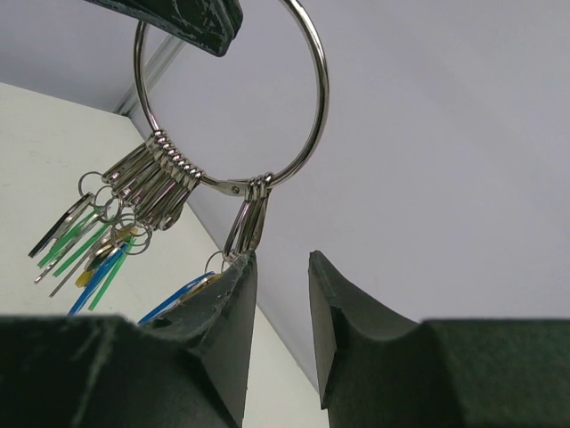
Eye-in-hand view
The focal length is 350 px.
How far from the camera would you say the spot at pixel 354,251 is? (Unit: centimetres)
66.1 cm
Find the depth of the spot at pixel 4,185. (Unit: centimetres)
46.7 cm
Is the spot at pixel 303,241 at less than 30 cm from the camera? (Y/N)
N
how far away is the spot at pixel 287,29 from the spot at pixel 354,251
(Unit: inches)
18.5 in
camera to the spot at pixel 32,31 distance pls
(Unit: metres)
0.628 m
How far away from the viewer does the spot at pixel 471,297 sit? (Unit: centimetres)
58.3 cm
